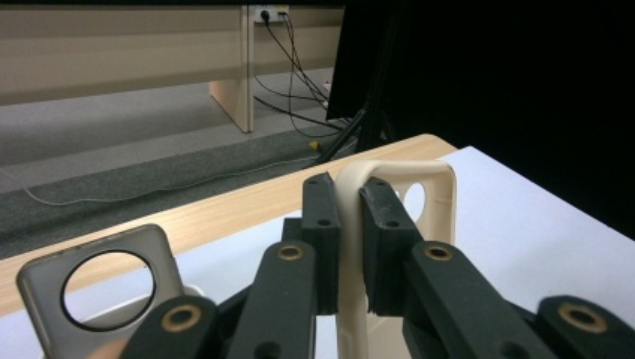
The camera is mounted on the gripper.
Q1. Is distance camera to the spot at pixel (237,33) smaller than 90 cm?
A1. No.

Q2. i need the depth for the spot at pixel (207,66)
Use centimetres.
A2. Roughly 154.5 cm.

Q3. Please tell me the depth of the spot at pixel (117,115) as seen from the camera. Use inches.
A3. Roughly 73.8 in.

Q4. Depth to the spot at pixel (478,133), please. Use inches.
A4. Roughly 46.5 in.

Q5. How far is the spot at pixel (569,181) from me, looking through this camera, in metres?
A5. Roughly 0.957 m.

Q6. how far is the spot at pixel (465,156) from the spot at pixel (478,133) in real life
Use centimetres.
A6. Roughly 66.1 cm.

